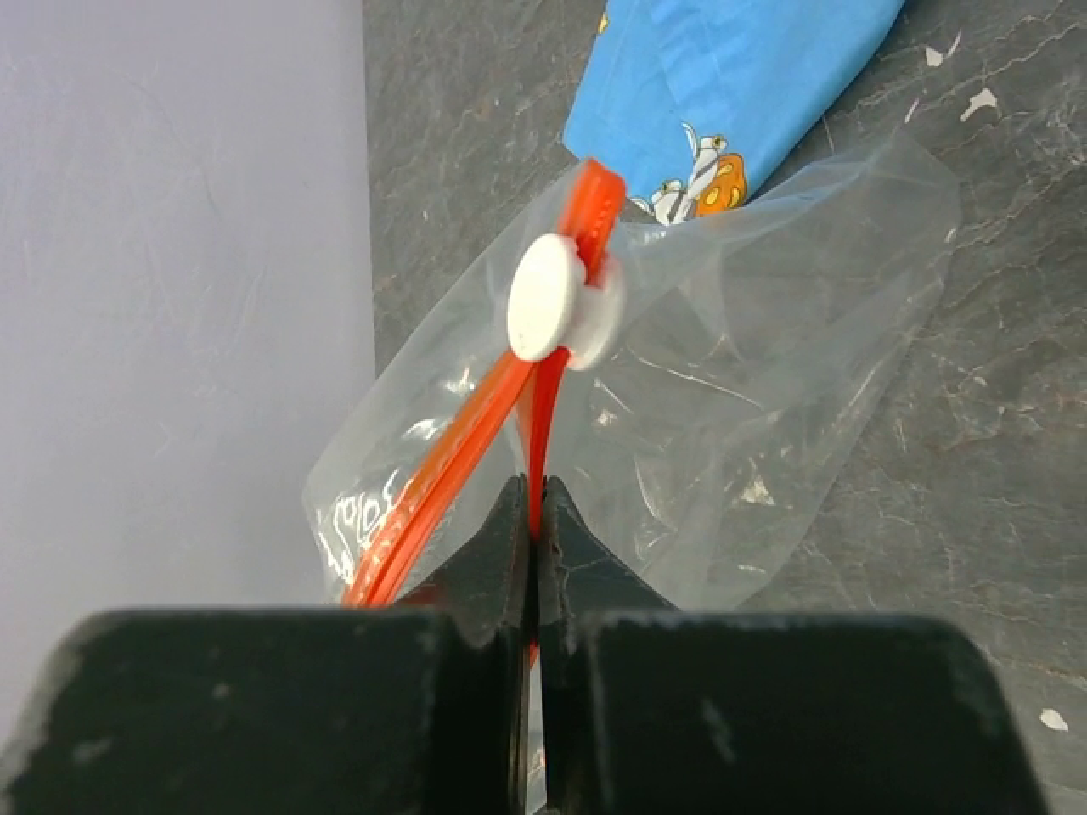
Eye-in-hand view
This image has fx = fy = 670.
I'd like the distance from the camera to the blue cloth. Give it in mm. 308 millimeters.
